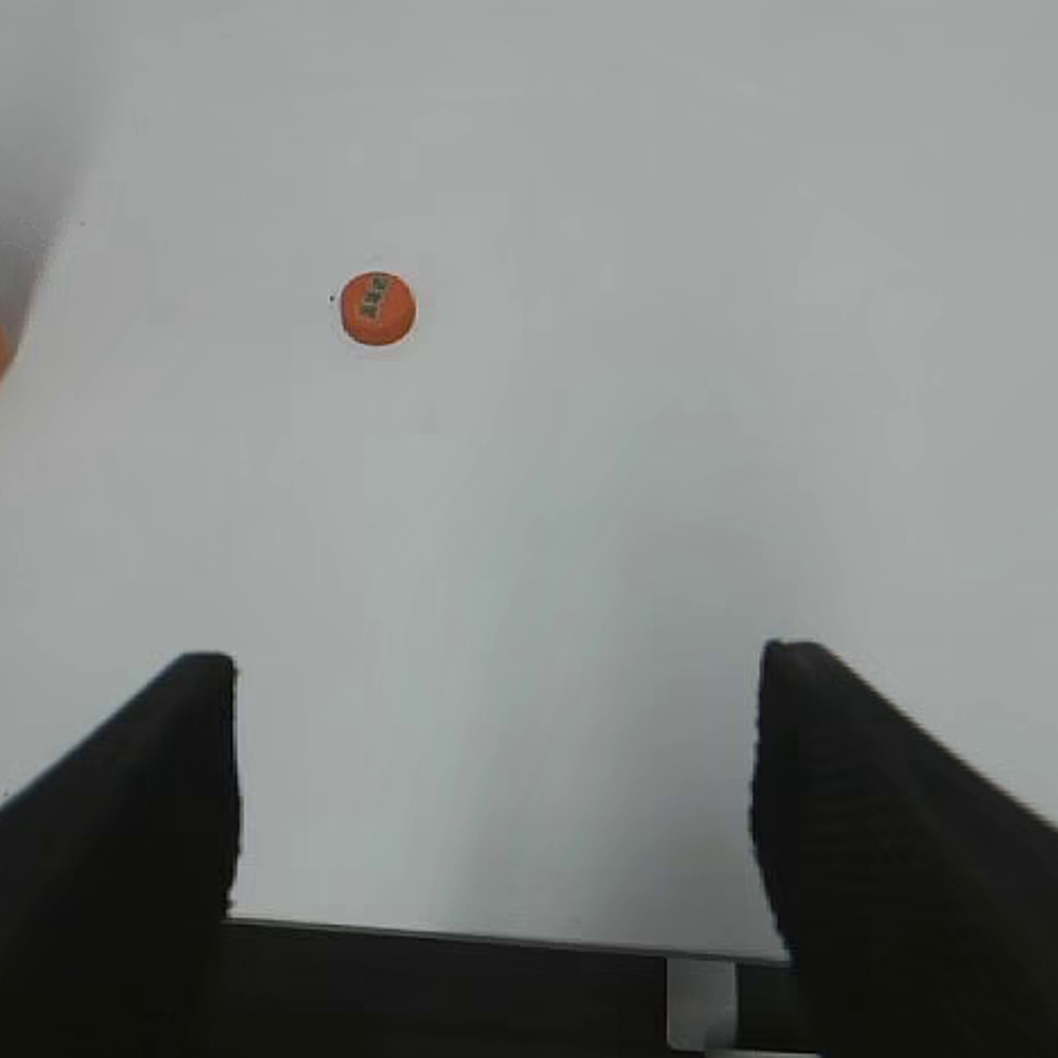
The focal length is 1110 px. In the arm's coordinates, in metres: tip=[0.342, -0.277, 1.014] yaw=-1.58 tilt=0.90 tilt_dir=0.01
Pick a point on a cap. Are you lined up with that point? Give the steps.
Cap: pixel (376, 306)
Spot straight below the gripper: (503, 952)
Gap right in the picture ≈ -0.047 m
Gap up in the picture ≈ 0.235 m
Picture right, in the arm's axes = (cos(yaw), sin(yaw)) = (cos(-1.58), sin(-1.58)) = (-0.009, -1.000)
Picture up, in the arm's axes = (-sin(yaw), cos(yaw)) = (1.000, -0.009)
Move = gap right * picture right + gap up * picture up = -0.047 * (-0.009, -1.000) + 0.235 * (1.000, -0.009) = (0.235, 0.045) m
Target = tip + move = (0.342, -0.277) + (0.235, 0.045) = (0.577, -0.232) m
Distance to move = sqrt(0.235^2 + 0.045^2) = 0.239 m
Lined up (within 0.02 m)? 0.239 >= 0.02, so no
